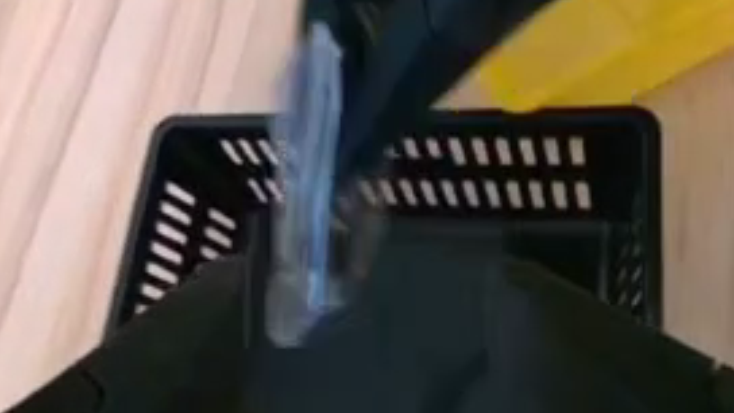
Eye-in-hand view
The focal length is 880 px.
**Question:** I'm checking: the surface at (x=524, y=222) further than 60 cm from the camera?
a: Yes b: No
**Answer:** b

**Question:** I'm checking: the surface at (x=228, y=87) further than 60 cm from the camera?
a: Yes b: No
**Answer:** b

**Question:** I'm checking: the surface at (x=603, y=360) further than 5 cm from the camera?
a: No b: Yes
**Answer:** b

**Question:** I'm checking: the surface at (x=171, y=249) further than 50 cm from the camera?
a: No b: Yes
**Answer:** a

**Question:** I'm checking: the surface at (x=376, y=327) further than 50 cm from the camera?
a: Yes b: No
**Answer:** b

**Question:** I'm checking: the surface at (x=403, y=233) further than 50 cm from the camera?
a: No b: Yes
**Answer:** a

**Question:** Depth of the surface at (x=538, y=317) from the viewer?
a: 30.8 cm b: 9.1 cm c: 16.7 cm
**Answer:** b

